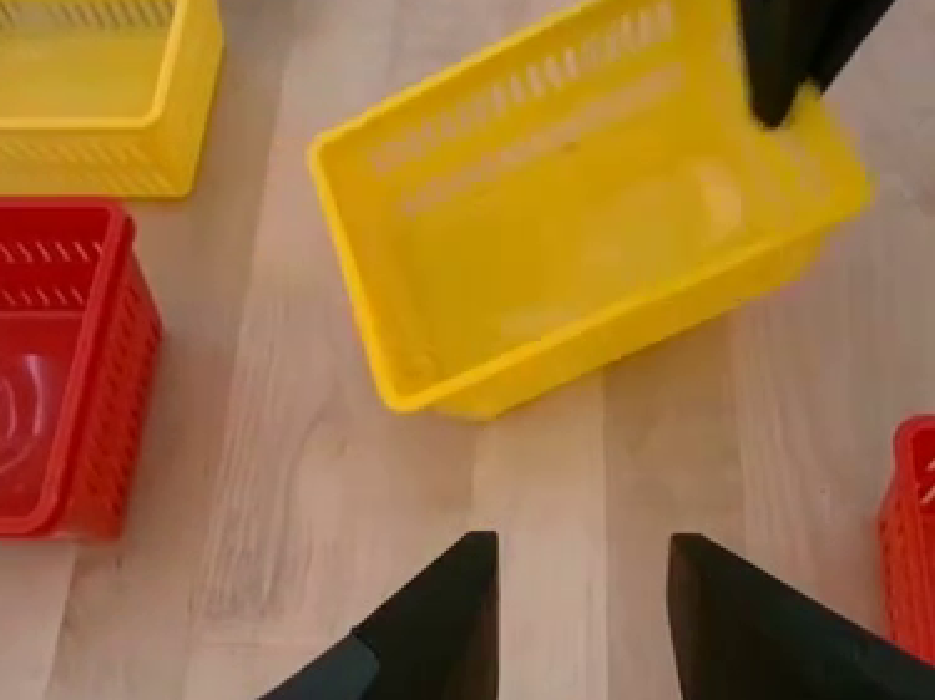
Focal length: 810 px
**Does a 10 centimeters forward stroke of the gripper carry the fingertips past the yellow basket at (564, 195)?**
no

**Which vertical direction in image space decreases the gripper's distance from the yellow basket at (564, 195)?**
up

